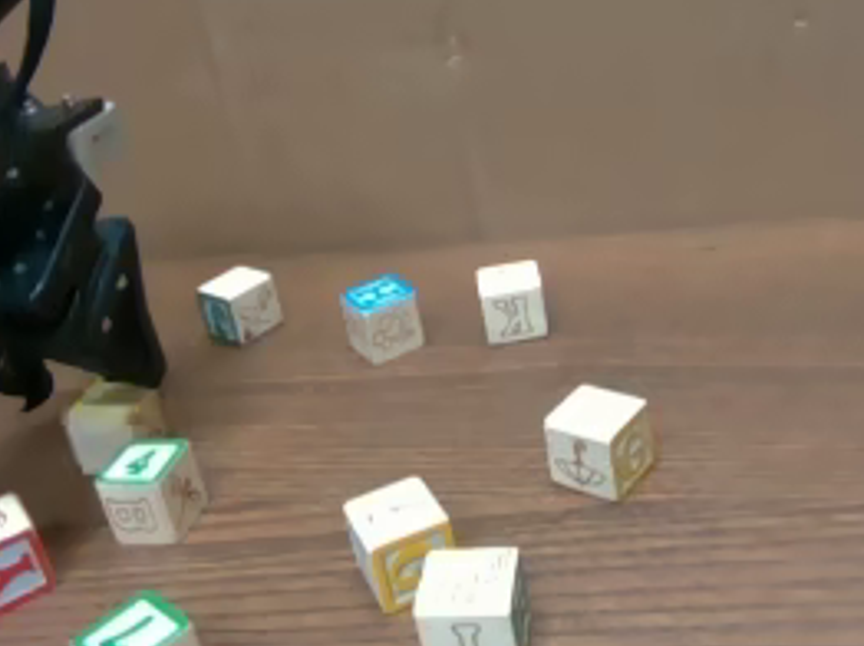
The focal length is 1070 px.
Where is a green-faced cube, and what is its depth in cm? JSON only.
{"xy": [150, 489], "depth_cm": 41.8}
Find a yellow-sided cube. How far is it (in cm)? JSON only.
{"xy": [397, 515], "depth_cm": 37.4}
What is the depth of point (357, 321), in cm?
53.2
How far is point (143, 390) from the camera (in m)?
0.48
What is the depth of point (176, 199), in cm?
70.1
